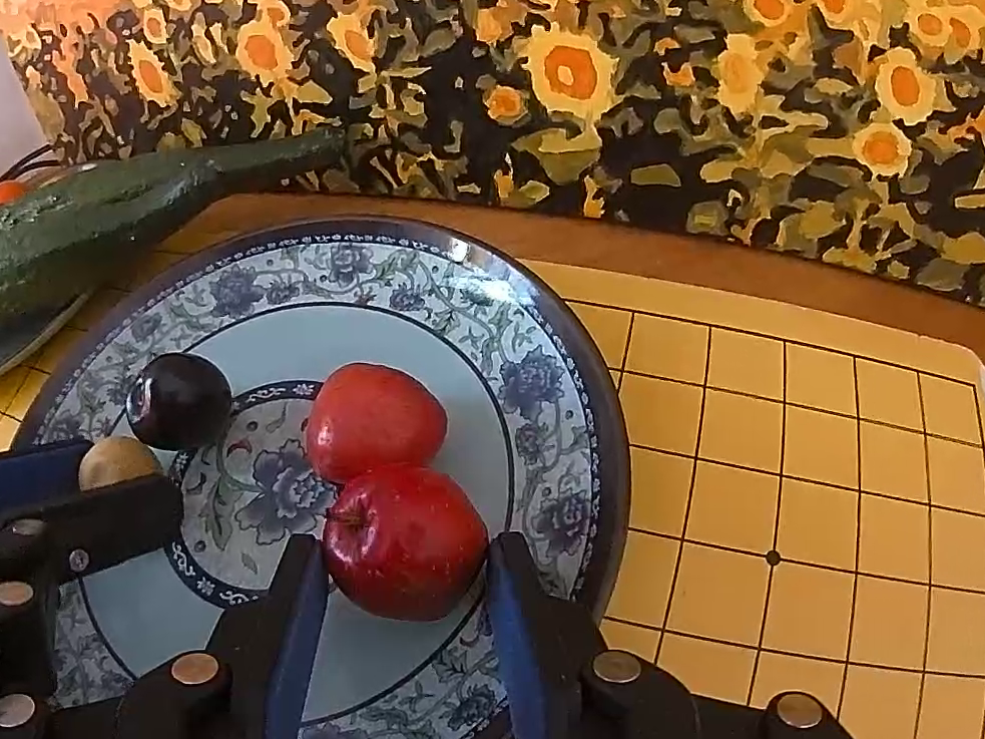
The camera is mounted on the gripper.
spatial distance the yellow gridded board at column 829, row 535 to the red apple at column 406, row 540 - 104mm
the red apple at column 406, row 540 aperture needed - 29mm
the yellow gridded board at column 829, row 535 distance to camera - 122mm
